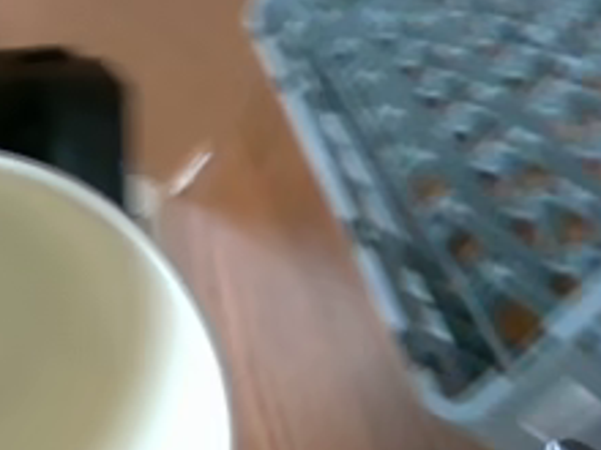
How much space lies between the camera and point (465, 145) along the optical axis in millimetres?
616

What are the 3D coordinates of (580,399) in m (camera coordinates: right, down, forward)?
(0.122, 0.076, 0.408)

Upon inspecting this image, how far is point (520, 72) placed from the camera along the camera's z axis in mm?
605

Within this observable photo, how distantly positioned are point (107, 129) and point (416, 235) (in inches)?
16.23

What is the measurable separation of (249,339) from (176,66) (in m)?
0.30

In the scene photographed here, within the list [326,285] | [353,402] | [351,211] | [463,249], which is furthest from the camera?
[326,285]

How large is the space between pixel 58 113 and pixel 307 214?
564 mm

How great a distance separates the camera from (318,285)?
704mm

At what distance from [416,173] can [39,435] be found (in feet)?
1.61

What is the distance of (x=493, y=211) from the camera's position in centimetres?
57.0

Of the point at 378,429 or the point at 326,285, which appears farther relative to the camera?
the point at 326,285

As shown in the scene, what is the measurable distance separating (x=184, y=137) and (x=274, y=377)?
32.8 cm

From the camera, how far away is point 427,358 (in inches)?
17.62

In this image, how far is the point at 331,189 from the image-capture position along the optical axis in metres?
0.56

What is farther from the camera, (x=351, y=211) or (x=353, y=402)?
(x=353, y=402)

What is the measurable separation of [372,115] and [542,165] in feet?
0.59

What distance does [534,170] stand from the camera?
56.0cm

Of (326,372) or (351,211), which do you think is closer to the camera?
(351,211)

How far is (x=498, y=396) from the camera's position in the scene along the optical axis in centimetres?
39.8

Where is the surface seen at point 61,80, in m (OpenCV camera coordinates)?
(-0.057, -0.034, 0.205)

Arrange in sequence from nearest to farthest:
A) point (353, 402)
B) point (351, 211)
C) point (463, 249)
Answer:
point (351, 211), point (463, 249), point (353, 402)

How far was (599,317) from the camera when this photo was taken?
0.38 metres

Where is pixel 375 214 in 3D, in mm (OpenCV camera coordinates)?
(46, -8, 562)
